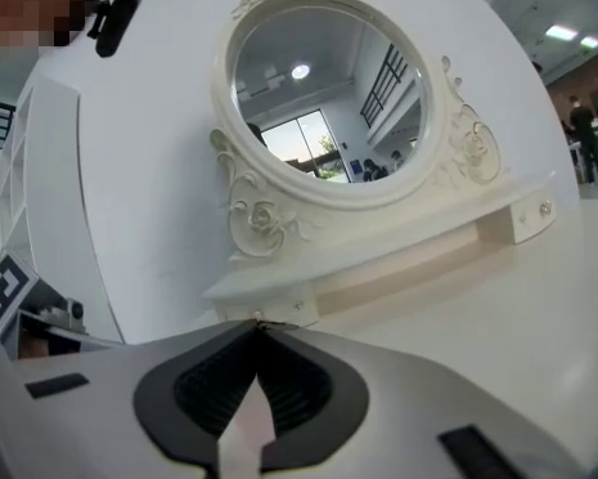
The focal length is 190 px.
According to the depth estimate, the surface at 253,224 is 39.1 centimeters from the camera.
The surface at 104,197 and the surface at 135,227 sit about 21.9 centimeters from each other.
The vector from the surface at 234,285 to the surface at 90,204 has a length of 76.4 centimeters.
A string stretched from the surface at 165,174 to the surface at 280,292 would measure 46.9 centimeters.
